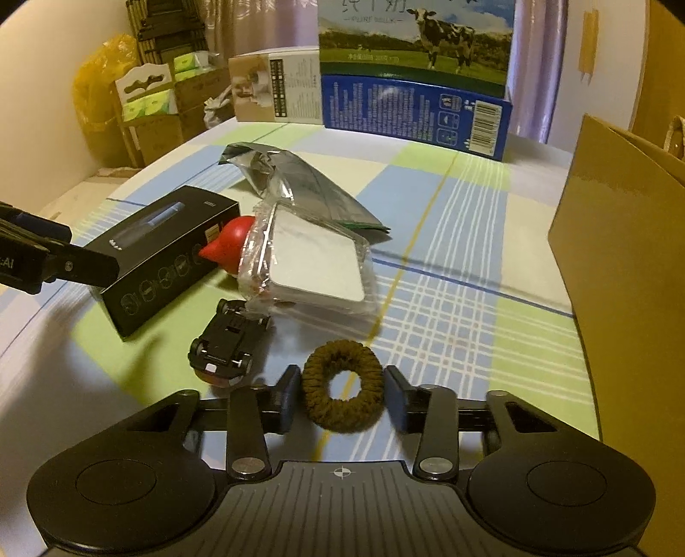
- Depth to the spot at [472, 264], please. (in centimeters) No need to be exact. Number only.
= 23
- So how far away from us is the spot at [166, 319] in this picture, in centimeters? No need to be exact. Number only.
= 20
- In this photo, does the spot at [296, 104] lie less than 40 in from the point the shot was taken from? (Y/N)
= Y
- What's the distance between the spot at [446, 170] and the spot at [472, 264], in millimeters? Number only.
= 173
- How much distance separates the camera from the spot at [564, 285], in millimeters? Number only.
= 215
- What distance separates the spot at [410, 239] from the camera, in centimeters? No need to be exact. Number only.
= 26
